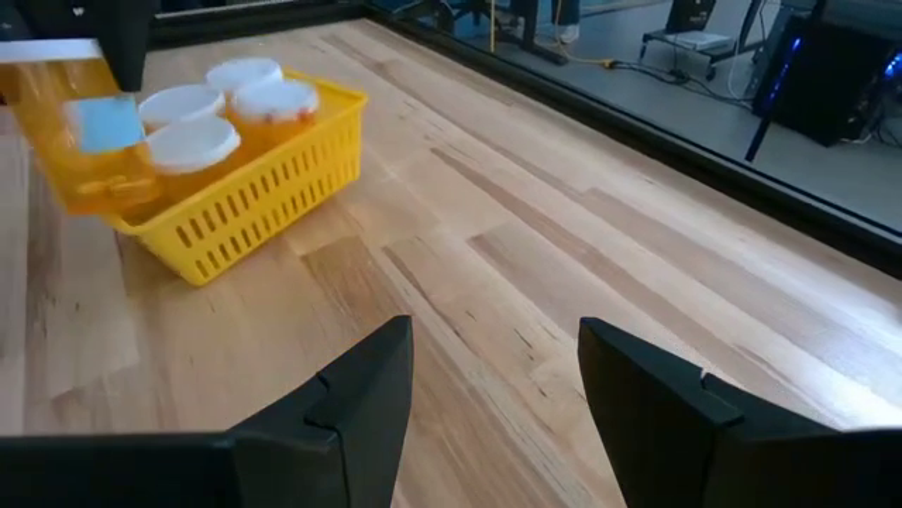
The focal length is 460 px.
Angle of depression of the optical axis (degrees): 41°
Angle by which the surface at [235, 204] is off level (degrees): 79°
